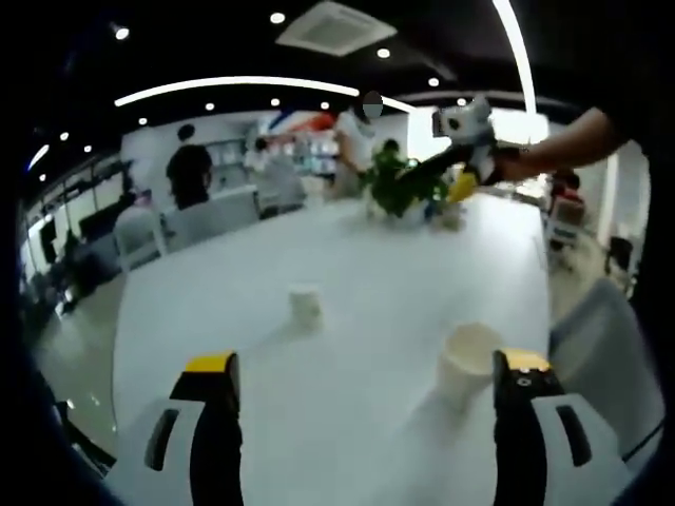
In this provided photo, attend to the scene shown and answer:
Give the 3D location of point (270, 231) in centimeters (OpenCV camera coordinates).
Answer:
(-39.4, -12.2, 91.3)

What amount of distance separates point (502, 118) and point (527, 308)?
5.318m

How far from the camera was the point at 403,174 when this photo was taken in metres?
0.377

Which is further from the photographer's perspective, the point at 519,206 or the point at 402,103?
the point at 402,103

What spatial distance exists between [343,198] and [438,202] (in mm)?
787

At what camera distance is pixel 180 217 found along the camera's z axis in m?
0.777

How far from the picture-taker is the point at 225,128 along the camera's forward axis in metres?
3.579

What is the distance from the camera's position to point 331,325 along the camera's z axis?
0.394 meters

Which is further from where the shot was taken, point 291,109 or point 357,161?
point 291,109

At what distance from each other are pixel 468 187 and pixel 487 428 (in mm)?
311

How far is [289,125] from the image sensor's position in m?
4.630

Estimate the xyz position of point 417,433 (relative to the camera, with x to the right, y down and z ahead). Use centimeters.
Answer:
(6.7, 20.9, 20.3)

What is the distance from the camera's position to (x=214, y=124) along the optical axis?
132.74 inches

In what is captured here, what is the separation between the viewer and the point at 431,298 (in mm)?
454

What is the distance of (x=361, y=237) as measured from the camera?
2.596 ft

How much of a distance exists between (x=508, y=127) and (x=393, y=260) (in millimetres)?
5205

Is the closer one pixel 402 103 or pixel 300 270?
pixel 300 270
